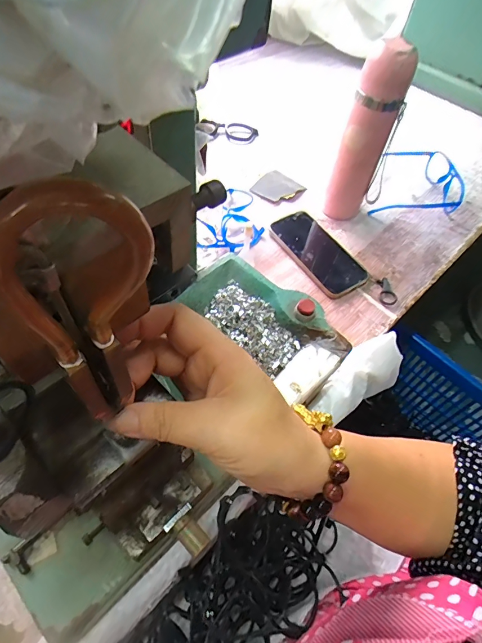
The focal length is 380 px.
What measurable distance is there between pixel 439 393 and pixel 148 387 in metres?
0.924

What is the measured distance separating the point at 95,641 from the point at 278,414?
276mm

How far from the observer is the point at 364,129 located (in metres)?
0.512

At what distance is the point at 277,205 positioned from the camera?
63.8 centimetres

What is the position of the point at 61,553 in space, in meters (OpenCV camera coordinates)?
(-0.145, 0.188, 0.310)

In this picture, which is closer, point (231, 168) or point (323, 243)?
point (323, 243)

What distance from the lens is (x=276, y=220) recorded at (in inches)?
23.55

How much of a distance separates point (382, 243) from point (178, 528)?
0.501 m

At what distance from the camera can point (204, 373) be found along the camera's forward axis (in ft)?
0.726

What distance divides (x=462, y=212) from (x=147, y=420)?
691mm

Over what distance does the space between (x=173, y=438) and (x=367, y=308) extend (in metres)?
0.402

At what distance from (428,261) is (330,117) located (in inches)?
10.49

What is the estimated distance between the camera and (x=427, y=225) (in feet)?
2.104

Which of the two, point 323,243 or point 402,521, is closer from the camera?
point 402,521

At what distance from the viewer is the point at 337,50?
96.1cm

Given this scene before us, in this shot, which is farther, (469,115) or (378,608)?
(469,115)

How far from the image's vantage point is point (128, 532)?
305 millimetres

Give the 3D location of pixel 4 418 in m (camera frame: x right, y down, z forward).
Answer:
(-0.135, 0.056, 0.220)

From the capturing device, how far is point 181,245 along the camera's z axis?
17.1 cm

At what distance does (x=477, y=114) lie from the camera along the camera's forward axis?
89.5 centimetres

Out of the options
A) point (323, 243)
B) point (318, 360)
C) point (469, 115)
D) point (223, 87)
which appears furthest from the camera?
point (223, 87)

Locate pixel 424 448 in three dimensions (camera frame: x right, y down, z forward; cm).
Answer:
(13.9, 9.6, 29.0)

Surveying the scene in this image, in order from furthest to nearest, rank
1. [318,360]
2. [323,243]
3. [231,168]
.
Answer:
[231,168] → [323,243] → [318,360]
